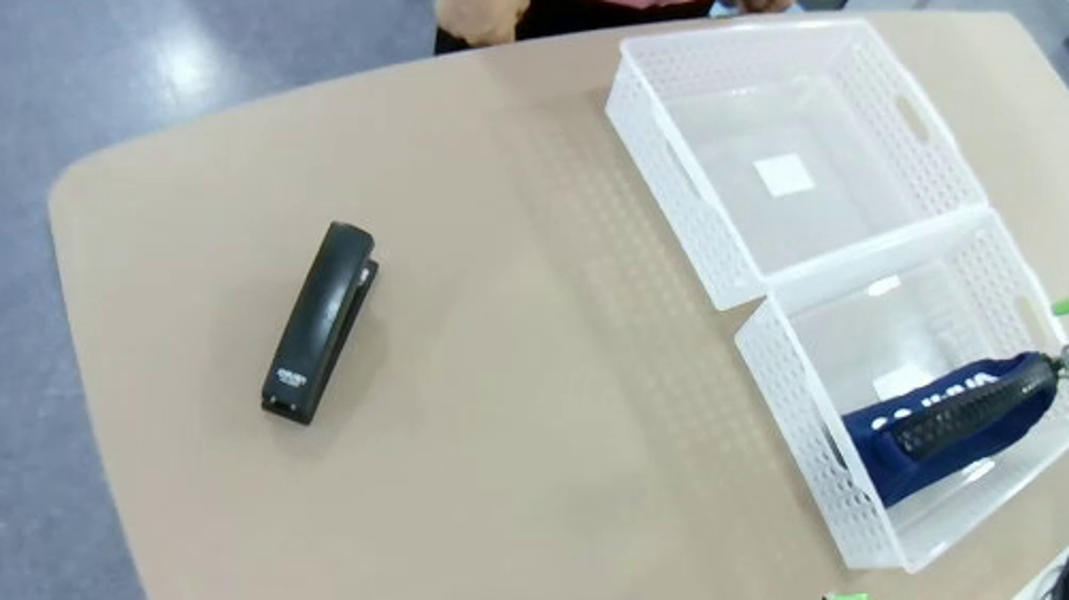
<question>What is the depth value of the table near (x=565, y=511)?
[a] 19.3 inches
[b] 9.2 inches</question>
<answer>[a] 19.3 inches</answer>
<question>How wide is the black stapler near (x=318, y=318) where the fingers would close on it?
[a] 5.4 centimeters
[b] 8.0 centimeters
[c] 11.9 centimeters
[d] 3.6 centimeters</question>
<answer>[d] 3.6 centimeters</answer>
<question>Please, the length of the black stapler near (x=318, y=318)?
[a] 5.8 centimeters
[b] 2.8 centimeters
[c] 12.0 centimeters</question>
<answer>[c] 12.0 centimeters</answer>
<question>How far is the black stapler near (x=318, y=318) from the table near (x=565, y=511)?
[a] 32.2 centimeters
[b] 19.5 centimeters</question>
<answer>[b] 19.5 centimeters</answer>
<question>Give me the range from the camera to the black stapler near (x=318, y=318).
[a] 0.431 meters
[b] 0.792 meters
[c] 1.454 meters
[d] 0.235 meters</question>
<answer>[a] 0.431 meters</answer>
